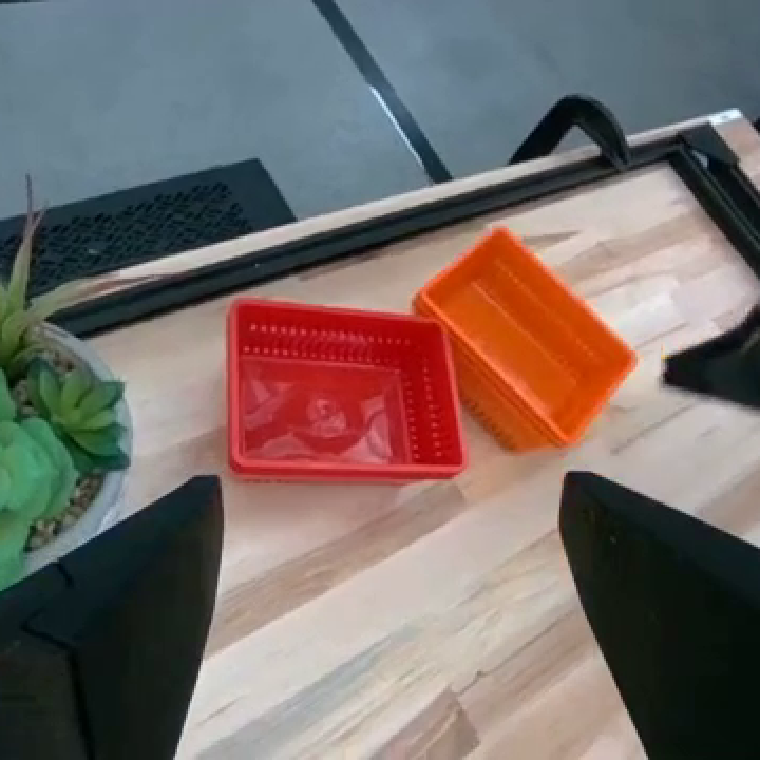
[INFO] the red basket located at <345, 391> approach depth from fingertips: 378 mm
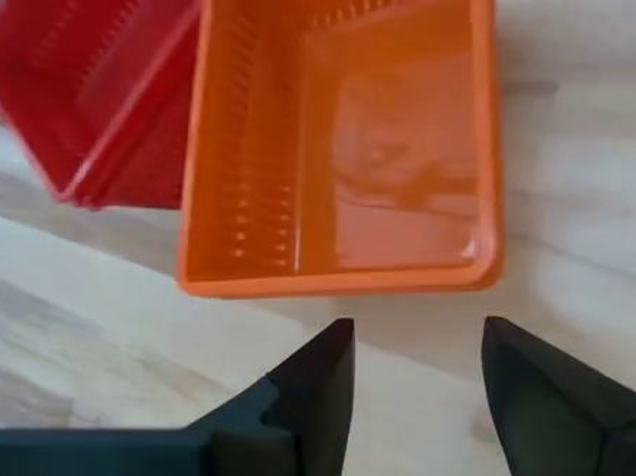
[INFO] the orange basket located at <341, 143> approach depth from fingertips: 148 mm
